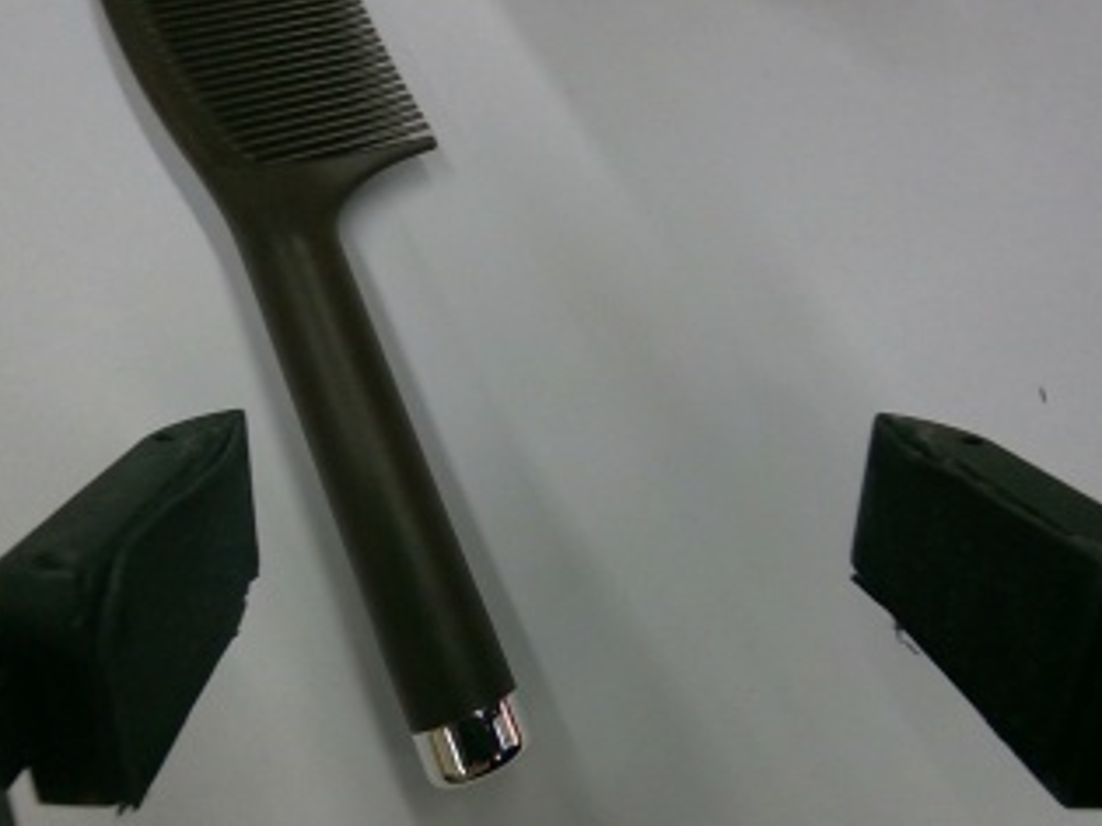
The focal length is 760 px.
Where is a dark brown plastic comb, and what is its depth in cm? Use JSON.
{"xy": [264, 68], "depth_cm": 16.2}
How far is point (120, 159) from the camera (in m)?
0.156
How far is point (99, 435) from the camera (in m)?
0.143
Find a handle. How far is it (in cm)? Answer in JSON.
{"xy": [435, 624], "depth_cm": 13.1}
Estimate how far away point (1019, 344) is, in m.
0.168
